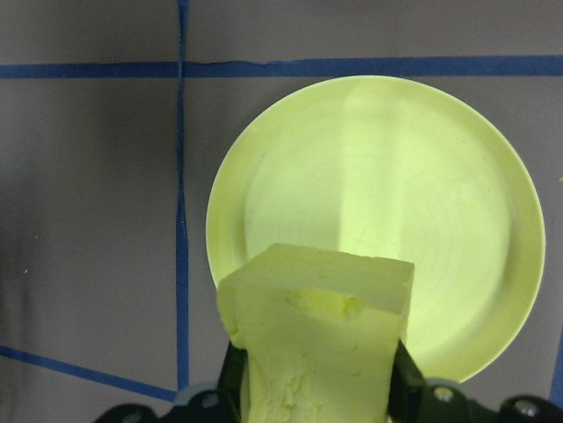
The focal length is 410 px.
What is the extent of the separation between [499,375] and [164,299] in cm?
22.5

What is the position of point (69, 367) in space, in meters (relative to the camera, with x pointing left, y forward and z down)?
(0.182, 0.344, 0.133)

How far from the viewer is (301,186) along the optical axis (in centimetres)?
24.9

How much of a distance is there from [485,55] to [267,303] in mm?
173

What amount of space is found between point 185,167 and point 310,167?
0.088 m

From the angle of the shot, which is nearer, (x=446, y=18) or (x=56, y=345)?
(x=446, y=18)

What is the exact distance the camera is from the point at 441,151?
0.220 metres

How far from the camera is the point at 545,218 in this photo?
215 millimetres

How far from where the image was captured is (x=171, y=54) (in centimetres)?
26.4

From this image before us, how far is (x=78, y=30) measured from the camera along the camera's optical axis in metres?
0.282

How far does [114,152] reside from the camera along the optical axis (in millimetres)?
291

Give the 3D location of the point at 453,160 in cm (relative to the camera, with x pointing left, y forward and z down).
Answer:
(-9.1, 21.9, -2.7)

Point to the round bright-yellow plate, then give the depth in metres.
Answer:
[396,168], 0.230 metres

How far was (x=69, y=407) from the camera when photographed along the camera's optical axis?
35.3cm

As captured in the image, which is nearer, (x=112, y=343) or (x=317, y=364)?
(x=317, y=364)

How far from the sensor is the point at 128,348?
32.0cm

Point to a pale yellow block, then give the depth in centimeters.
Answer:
[317, 338], 13.3 centimeters

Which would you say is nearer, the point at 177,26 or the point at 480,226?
the point at 480,226
